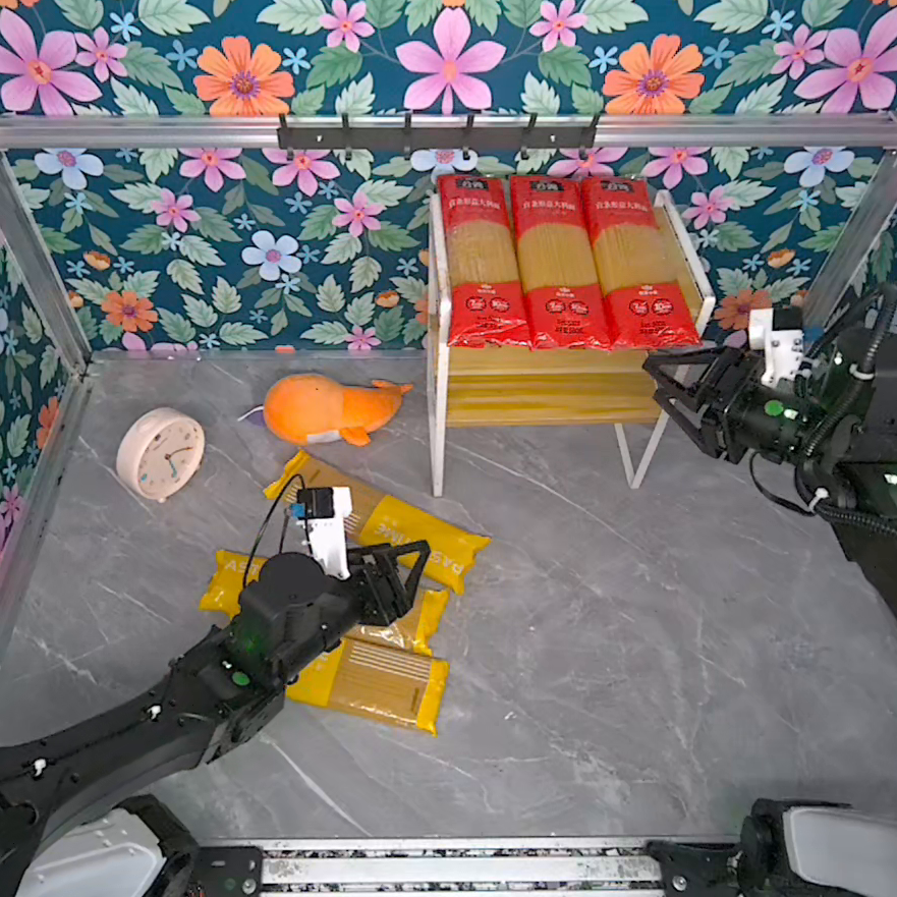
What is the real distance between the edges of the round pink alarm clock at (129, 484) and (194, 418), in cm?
12.6
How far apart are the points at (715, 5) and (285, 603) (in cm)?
79.9
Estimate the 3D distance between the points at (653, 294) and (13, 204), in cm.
85.4
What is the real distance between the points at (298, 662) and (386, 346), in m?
0.678
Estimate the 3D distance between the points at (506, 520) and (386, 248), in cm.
43.9
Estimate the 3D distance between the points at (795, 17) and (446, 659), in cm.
85.2
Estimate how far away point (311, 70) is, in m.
0.904
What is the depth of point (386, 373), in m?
1.218
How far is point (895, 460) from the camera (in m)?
0.567
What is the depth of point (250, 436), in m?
1.123
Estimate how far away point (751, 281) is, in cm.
115.7
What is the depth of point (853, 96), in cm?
92.8
